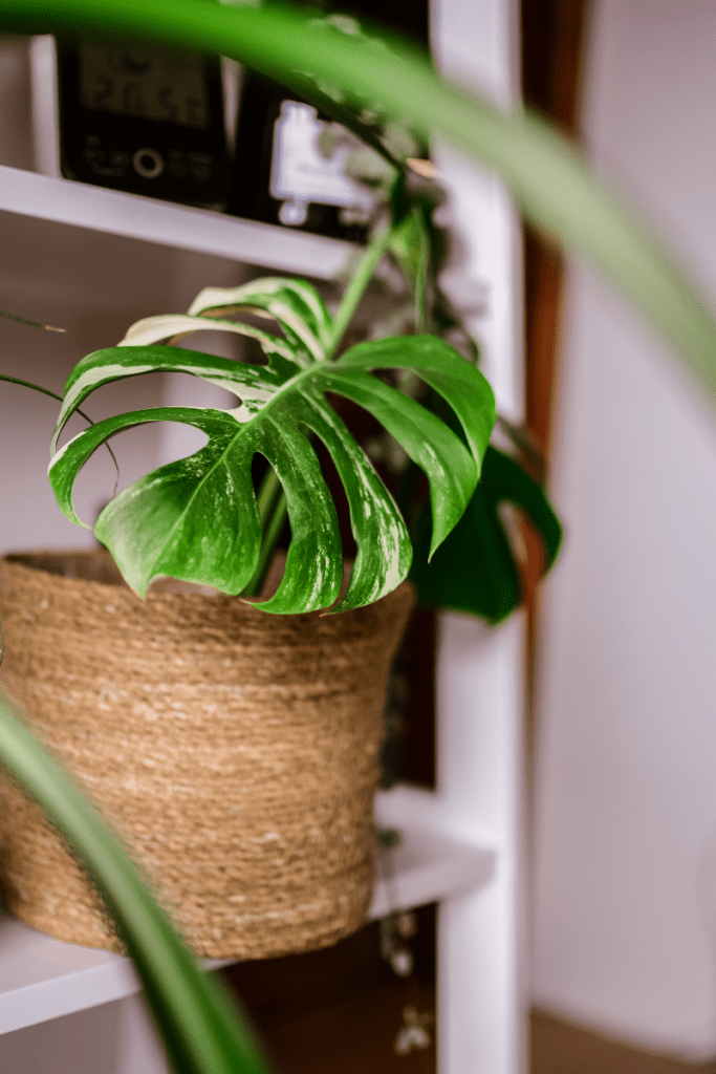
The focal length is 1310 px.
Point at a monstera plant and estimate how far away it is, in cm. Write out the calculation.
Pixel: (278, 430)
Endpoints: (49, 468), (487, 436)
Size in the image = √((487 − 49)² + (468 − 436)²) = 439 px
Actual size ≈ 23.0 cm
Distance = focal length × actual size / size in the image = 1310 × 23.0 / 439 = 68.6 cm
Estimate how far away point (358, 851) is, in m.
0.840
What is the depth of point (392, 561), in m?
0.682
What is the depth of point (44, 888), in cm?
79.8
